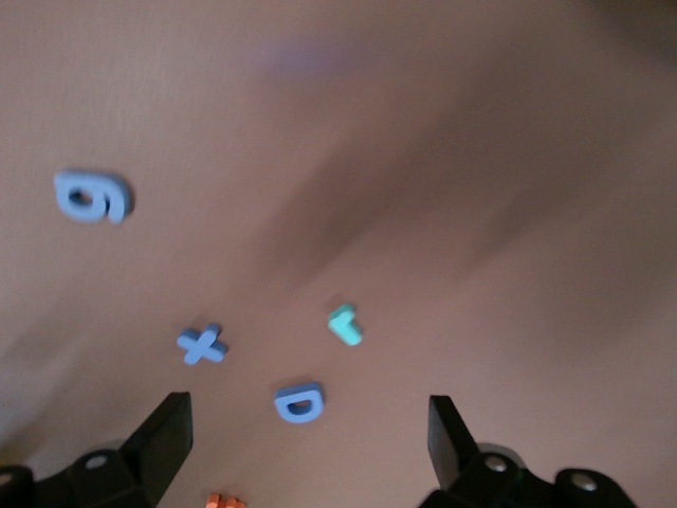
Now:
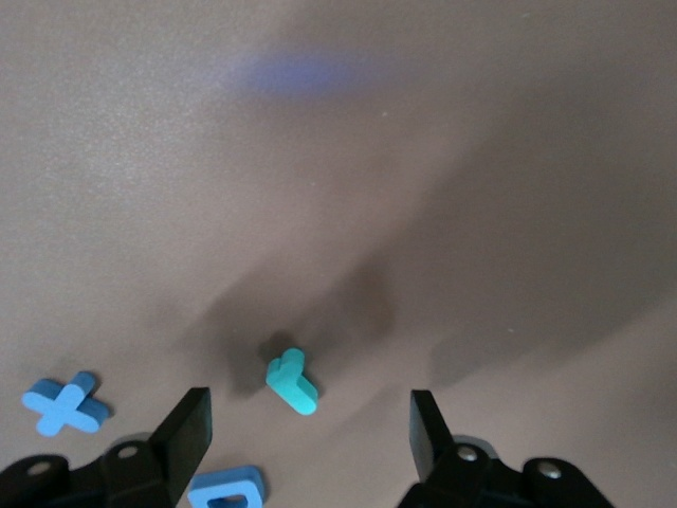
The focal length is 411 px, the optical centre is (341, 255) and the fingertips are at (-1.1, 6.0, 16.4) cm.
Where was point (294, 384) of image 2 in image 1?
[345, 326]
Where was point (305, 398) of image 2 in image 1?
[353, 334]
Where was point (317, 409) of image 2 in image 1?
[362, 340]
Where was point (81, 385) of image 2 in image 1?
[214, 331]
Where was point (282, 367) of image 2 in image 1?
[339, 316]
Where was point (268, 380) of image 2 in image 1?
[329, 324]
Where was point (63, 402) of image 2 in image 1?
[202, 342]
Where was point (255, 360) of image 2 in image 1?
[320, 312]
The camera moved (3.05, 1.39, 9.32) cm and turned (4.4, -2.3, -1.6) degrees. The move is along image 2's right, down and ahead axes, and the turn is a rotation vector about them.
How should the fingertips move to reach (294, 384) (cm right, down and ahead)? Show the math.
In image 1: (345, 326)
Lens distortion: small
With the camera's turn undone = (345, 326) rotated by (-4.4, 2.3, 1.6) degrees = (359, 359)
Shift in x = 359 - 294 = 65 px
Pixels from centre = 359 - 341 = 18 px
Depth = (focal length · move right - pixels from centre · move ahead) / shift = (411 · 3.05 - 18 · 9.32) / 65 = (1253.55 - 167.76) / 65 = 1085.79 / 65 = 16.7 cm
Right of the camera = (x - centre x) · depth / focal length = (294 - 341) · 16.7 / 411 = -1.9 cm
Down from the camera = (y - centre y) · depth / focal length = (384 - 255) · 16.7 / 411 = 5.2 cm
From the fingertips = (right, down, depth) - fingertips = (-1.9, 5.2, 16.7) - (-1.1, 6.0, 16.4) = (-0.8, -0.8, 0.3) cm
Is that point where the fingertips would close? yes
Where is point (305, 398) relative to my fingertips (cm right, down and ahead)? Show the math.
In image 1: (353, 334)
Lens distortion: small
With the camera's turn undone = (353, 334) rotated by (-4.4, 2.3, 1.6) degrees = (367, 368)
Shift in x = 367 - 305 = 62 px
Pixels from centre = 367 - 341 = 26 px
Depth = (focal length · move right - pixels from centre · move ahead) / shift = (411 · 3.05 - 26 · 9.32) / 62 = (1253.55 - 242.32) / 62 = 1011.23 / 62 = 16.3 cm
Right of the camera = (x - centre x) · depth / focal length = (305 - 341) · 16.3 / 411 = -1.4 cm
Down from the camera = (y - centre y) · depth / focal length = (398 - 255) · 16.3 / 411 = 5.7 cm
From the fingertips = (right, down, depth) - fingertips = (-1.4, 5.7, 16.3) - (-1.1, 6.0, 16.4) = (-0.3, -0.3, -0.1) cm
Is that point where the fingertips would close? yes
